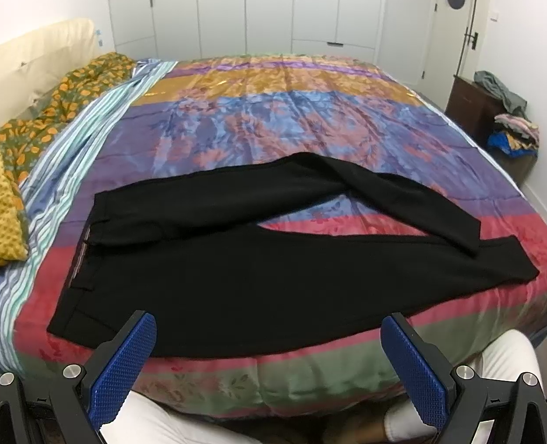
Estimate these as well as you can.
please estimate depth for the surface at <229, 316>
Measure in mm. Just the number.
340
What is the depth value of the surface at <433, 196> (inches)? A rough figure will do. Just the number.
21
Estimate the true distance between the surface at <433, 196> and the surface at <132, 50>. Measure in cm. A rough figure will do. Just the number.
253
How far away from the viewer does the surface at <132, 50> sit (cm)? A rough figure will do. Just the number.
181
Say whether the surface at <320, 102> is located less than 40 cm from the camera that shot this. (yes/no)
no
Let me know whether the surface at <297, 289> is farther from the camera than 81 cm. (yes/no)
no
